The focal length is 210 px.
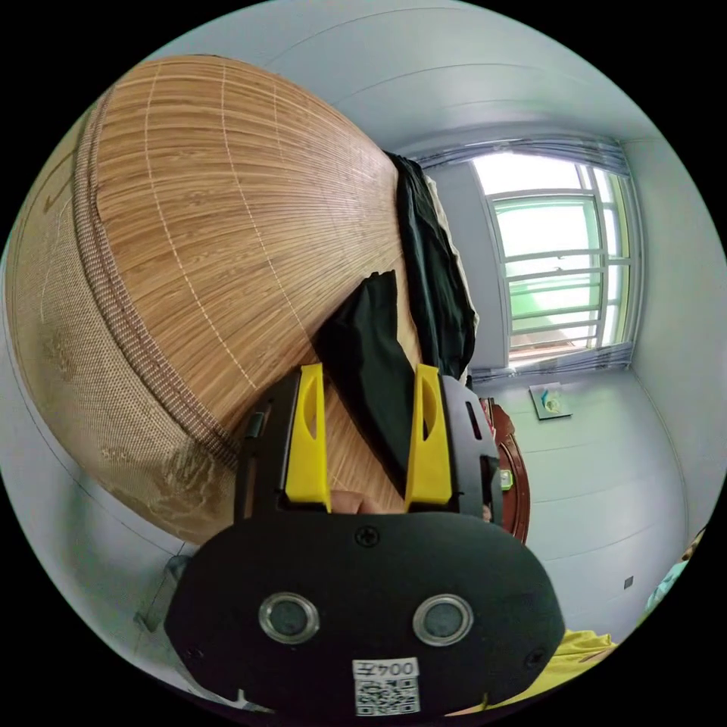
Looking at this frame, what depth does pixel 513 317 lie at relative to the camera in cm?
261.8

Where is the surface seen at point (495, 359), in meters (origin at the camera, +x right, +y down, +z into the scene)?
(2.026, -0.170, 2.966)

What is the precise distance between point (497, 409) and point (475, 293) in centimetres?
168.8

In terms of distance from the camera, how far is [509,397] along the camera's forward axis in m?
2.884

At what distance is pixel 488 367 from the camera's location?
309.4 centimetres

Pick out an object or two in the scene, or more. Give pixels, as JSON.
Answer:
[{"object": "window", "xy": [561, 265]}, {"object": "black pants", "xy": [369, 341]}, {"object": "bamboo mat", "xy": [227, 227]}]

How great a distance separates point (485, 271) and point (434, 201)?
1.766m

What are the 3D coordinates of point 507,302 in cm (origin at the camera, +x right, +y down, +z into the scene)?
(192.7, -91.7, 243.4)

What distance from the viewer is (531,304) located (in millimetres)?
2401

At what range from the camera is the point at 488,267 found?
2250 mm

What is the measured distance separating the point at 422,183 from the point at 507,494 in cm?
290.5

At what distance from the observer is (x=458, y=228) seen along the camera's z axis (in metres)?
2.078

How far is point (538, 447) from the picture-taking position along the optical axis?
2082 mm

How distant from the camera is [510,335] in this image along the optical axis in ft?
8.866
